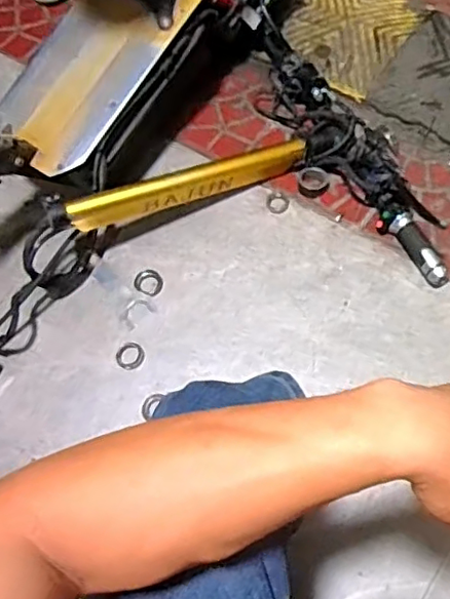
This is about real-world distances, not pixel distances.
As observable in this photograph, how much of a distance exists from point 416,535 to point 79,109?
80.6 centimetres

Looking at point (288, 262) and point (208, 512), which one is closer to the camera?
point (208, 512)

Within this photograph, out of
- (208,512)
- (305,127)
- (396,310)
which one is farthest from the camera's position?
(305,127)

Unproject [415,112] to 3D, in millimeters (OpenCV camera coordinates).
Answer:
(339, -331, 1126)

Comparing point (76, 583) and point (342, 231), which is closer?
point (76, 583)

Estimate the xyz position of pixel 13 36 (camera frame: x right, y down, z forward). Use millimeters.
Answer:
(-412, -512, 1289)

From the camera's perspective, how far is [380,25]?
120.9 cm

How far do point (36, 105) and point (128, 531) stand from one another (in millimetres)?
823

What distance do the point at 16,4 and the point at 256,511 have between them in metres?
1.32

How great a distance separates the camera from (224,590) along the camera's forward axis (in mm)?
416

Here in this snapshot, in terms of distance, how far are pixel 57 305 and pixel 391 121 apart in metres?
0.66

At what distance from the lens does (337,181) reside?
1.06 metres

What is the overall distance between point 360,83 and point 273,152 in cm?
22.9

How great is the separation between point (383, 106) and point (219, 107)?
11.70 inches

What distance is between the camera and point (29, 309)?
1019 mm

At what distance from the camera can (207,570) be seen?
411 millimetres

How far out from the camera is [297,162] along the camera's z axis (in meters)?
1.07

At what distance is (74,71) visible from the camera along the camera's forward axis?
3.304 ft

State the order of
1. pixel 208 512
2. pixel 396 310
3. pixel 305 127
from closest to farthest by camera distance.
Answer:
pixel 208 512
pixel 396 310
pixel 305 127

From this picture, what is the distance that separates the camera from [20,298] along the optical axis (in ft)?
3.23

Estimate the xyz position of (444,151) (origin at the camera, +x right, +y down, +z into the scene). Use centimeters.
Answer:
(38.0, -25.5, 108.9)

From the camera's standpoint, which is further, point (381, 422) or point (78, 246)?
point (78, 246)

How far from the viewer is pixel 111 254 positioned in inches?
41.58
